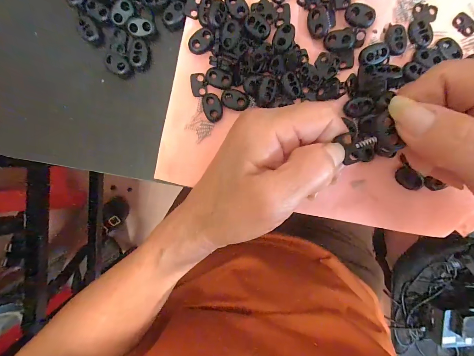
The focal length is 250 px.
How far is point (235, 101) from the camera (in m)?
0.190
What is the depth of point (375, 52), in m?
0.179
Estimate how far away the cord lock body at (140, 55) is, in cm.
19.2
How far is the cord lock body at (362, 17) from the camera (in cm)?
18.3
